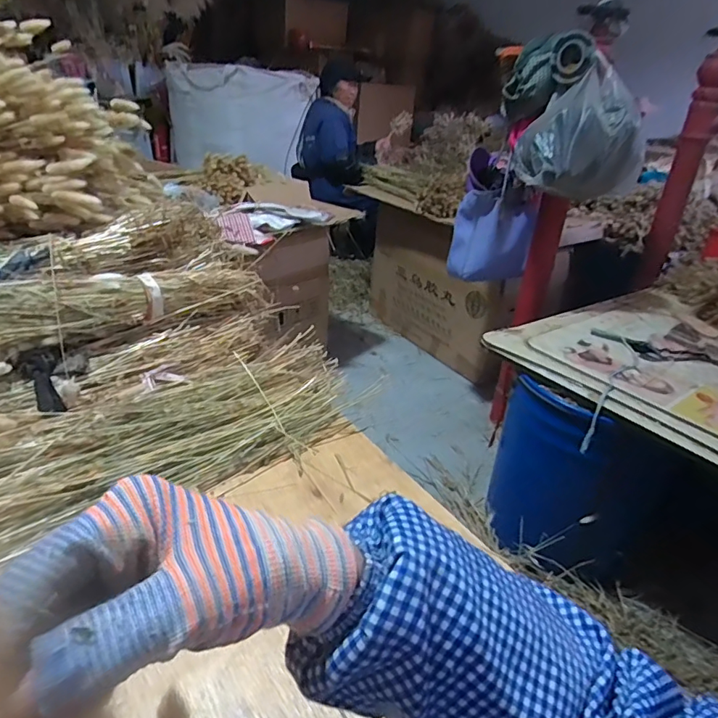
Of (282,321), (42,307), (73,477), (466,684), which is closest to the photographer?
(466,684)

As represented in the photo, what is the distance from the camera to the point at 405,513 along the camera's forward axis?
0.262 meters

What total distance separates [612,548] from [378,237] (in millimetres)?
1591

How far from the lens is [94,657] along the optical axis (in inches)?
6.43

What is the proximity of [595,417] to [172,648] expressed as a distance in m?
0.949

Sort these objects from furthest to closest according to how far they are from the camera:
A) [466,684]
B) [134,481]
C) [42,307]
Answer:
[42,307] → [466,684] → [134,481]

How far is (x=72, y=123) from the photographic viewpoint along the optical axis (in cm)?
81.7

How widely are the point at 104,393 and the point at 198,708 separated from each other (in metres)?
0.425

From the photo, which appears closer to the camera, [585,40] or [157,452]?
[157,452]

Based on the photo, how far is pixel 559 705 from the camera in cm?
25.4

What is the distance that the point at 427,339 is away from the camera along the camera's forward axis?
2211 mm

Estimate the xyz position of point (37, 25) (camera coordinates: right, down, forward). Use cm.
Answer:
(-56.3, -58.3, 90.3)

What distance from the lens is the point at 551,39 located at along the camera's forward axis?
4.152 ft

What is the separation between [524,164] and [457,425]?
2.763 ft

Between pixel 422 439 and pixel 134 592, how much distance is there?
4.919 feet

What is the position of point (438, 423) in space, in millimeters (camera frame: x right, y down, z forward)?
(261, 213, 1695)

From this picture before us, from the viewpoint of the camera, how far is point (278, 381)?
0.789 meters

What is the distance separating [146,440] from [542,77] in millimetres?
1277

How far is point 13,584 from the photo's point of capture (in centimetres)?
16.8

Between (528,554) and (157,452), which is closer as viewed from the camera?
(157,452)

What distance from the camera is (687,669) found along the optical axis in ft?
3.423

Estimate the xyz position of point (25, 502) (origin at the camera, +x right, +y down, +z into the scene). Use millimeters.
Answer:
(-343, 147, 530)
